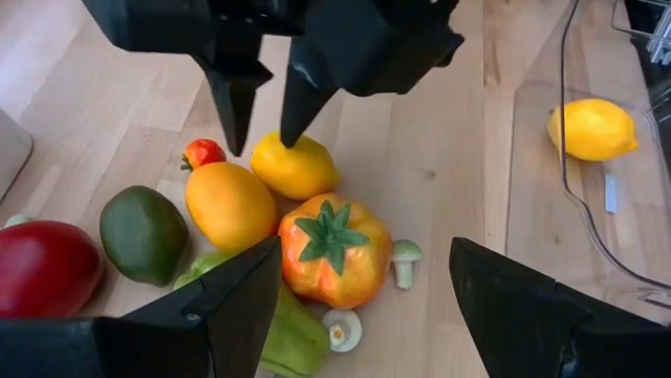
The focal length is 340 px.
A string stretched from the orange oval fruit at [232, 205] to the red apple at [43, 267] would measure 11.8 cm.
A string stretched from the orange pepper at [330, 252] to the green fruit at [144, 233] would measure 12.7 cm.
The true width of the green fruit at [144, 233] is 6.1 cm.
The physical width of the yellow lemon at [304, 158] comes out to 6.8 cm.
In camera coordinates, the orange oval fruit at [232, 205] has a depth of 23.0 cm.
